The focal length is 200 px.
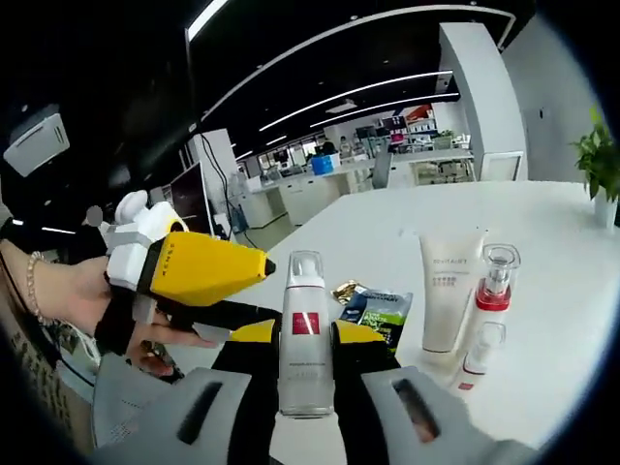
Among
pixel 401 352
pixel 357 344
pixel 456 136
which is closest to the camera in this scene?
pixel 357 344

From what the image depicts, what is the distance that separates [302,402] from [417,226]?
0.604 m

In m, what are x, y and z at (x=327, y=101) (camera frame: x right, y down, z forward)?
(0.491, -3.232, 4.286)

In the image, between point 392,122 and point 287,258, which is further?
point 392,122

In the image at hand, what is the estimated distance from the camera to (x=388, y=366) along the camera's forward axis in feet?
0.204

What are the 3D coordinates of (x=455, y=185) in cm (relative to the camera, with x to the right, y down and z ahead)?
(73.4, -23.1, 80.2)

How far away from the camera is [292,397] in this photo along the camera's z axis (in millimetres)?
73

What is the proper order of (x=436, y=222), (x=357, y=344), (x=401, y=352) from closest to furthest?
(x=357, y=344) < (x=401, y=352) < (x=436, y=222)

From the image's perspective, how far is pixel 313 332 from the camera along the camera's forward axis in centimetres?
9.7

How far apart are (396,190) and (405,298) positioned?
2.718ft

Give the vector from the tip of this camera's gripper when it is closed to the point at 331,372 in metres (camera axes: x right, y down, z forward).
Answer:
(0.001, 0.015, -0.044)

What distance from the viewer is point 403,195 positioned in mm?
892

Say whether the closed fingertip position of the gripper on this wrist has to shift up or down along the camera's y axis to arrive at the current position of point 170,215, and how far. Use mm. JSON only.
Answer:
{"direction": "up", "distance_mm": 70}

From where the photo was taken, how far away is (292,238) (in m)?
0.788

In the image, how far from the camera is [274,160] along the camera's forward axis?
17.889 ft

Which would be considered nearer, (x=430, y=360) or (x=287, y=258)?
(x=430, y=360)

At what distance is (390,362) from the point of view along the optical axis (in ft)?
0.210

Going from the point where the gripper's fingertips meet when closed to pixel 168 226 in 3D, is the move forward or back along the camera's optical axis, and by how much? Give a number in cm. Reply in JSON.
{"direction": "forward", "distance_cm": 2.4}

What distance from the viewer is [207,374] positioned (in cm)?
5.4

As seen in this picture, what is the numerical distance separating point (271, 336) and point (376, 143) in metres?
5.335

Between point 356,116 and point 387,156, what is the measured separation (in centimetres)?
402.2

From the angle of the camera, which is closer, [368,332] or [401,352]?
[368,332]

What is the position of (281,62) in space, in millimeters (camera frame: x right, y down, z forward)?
(-414, -2644, 2348)

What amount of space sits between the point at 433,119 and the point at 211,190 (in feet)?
19.304

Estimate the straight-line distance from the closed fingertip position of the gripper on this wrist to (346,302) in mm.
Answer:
262

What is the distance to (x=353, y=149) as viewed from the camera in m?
5.128

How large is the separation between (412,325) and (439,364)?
86 millimetres
